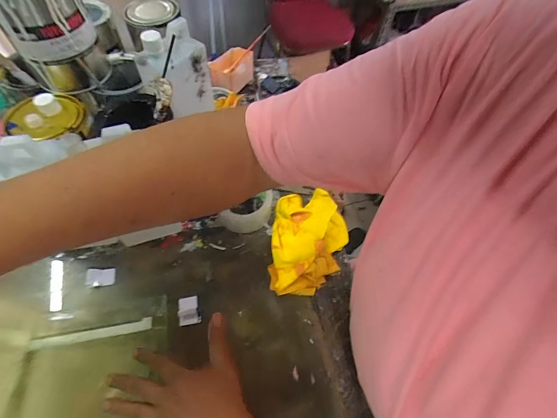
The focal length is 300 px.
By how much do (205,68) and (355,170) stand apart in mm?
349

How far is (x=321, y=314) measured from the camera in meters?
0.473

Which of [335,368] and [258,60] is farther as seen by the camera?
[258,60]

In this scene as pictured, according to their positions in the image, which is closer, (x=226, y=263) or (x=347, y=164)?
(x=347, y=164)

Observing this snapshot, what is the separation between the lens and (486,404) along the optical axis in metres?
0.207

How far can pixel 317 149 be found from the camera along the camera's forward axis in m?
0.273

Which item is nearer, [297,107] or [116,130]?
[297,107]

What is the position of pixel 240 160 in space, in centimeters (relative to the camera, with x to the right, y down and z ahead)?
(-3.4, -4.2, 26.5)

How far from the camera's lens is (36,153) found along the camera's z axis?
0.344 m

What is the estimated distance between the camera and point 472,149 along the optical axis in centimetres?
21.5

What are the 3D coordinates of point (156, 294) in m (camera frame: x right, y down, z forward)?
(-0.189, 0.133, 0.469)

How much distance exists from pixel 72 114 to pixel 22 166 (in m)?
0.151

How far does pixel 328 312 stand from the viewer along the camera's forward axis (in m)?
0.474

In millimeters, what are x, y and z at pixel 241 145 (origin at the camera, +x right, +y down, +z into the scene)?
(-32, -55, 264)

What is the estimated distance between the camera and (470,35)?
195 millimetres

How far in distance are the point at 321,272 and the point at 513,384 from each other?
0.974 feet

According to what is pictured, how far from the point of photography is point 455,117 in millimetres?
215

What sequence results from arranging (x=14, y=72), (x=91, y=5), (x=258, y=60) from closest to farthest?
(x=14, y=72), (x=91, y=5), (x=258, y=60)

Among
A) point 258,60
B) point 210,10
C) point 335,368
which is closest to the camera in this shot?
point 335,368

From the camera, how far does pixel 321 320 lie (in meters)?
0.469

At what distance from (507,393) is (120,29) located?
781mm

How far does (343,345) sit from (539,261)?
1.037ft

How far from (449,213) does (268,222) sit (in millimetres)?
348
